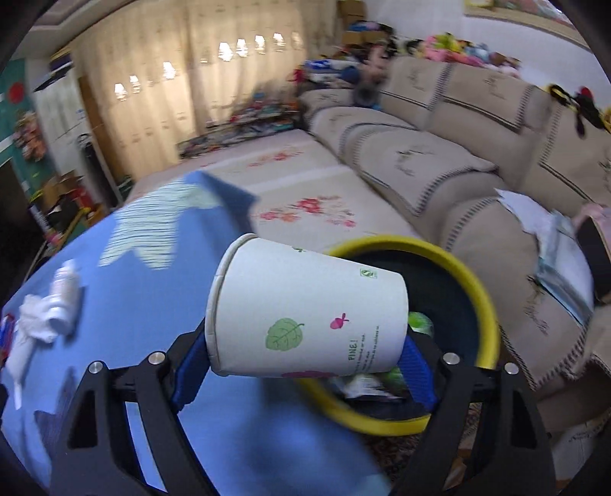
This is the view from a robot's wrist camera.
Where in the image do you see a white paper cup, and how far from the camera (in cm)?
=> column 305, row 313, 9.0 cm
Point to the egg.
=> There isn't an egg in this view.
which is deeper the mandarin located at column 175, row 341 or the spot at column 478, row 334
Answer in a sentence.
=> I don't see any mandarin in this image.
The spot at column 208, row 430 closer than the yellow-rimmed bin located at column 485, row 305?
=> Yes.
Give a pixel on a beige sofa, and its distance along the optical axis in cm.
=> column 458, row 183, 73.1 cm
